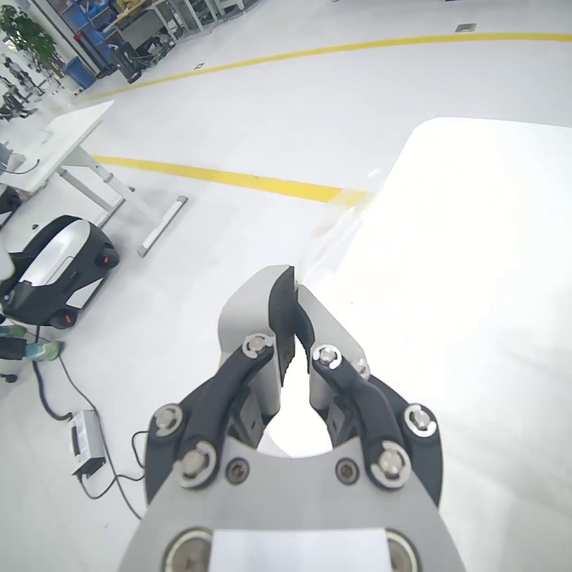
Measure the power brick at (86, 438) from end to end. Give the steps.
Real size ≈ 27.9 cm
Opposite edges: (84, 410), (89, 476)
Size in pixels = sqrt((89 - 84)^2 + (476 - 410)^2) = 66 px
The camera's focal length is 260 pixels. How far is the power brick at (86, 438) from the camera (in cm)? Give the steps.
Distance from the camera = focal length * real size / size in pixels = 260 * 27.9 / 66 = 109.9 cm
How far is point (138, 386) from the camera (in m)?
1.161
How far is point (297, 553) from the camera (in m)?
0.046
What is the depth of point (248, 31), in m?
2.853
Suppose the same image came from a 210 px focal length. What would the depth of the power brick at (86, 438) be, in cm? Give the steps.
Distance from the camera = focal length * real size / size in pixels = 210 * 27.9 / 66 = 88.8 cm
